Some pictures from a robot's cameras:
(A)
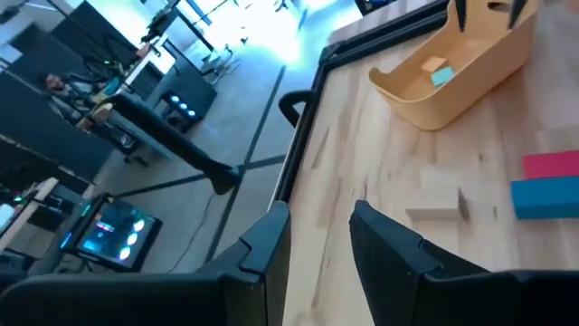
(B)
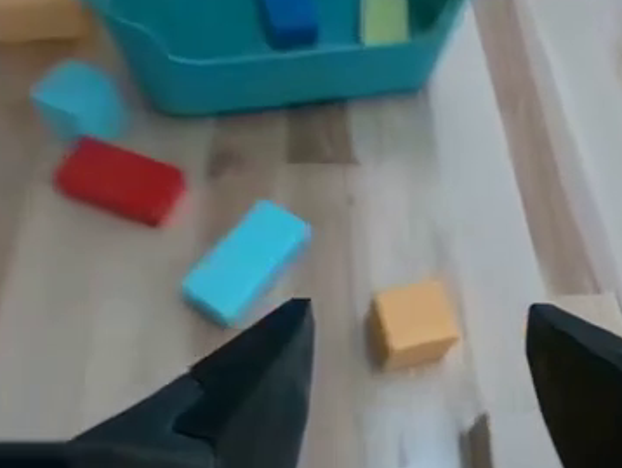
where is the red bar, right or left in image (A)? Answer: right
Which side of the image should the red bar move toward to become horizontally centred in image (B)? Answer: right
